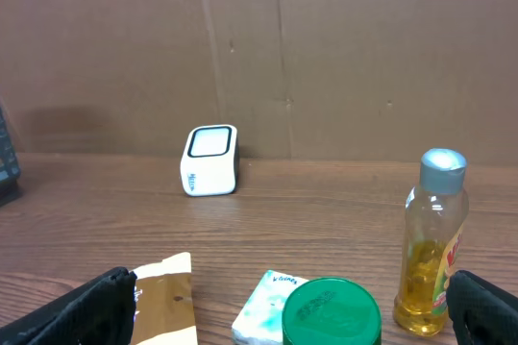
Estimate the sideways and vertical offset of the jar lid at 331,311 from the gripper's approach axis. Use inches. Aligning the claw with the jar lid at 331,311 in gripper coordinates takes 0.8 in right and 4.0 in down.
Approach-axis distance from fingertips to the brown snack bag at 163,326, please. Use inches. Estimated 3.4 in.
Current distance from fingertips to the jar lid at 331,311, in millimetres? 130 mm, roughly.
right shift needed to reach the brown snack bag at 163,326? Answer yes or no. No
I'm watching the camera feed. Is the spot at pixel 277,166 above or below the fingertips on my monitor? The spot at pixel 277,166 appears above the fingertips in the photo.
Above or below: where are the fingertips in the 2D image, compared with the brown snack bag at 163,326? The fingertips appear above the brown snack bag at 163,326 in the 2D image.
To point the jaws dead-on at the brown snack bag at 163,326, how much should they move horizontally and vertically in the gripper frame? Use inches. It's 3.9 in left and 4.9 in down in the gripper's frame.
